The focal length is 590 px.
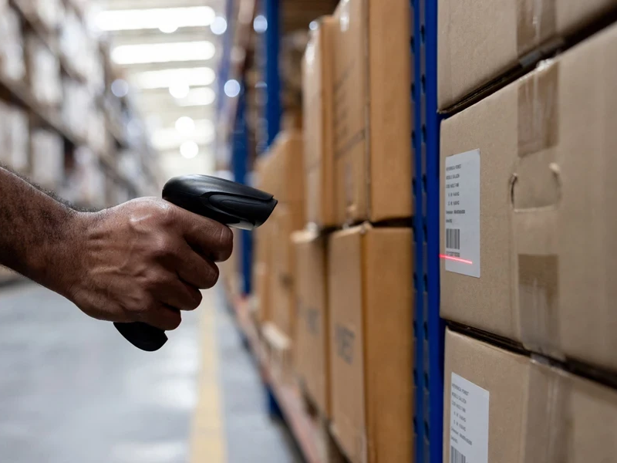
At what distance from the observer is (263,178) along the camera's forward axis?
3.25m

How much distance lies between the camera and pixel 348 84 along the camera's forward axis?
1.30 metres

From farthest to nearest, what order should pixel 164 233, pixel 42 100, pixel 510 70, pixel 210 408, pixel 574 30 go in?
pixel 42 100 → pixel 210 408 → pixel 164 233 → pixel 510 70 → pixel 574 30

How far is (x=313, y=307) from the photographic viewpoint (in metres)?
1.77

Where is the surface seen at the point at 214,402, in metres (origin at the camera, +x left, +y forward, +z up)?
(0.49, 3.05, -0.88)

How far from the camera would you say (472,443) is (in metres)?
0.82

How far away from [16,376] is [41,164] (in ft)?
13.0

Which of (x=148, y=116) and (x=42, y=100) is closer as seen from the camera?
(x=42, y=100)

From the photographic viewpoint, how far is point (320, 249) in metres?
1.62

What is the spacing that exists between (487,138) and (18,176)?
2.23 feet

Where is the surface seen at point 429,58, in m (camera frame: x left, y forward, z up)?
(-0.22, 1.05, 0.31)

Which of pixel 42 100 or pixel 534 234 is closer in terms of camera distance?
pixel 534 234

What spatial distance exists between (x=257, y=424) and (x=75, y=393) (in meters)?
1.00

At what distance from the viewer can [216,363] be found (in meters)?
4.01

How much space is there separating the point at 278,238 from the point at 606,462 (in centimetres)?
224

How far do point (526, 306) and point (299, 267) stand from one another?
1404mm

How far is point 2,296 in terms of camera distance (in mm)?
6018

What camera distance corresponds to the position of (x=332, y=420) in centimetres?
149

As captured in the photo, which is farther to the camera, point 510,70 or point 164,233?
point 164,233

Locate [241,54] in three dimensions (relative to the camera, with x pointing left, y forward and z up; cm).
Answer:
(52, 457, 137)

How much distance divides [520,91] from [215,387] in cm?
299

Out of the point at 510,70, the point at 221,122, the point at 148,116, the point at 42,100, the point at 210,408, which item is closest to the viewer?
the point at 510,70

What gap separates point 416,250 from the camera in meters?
1.12
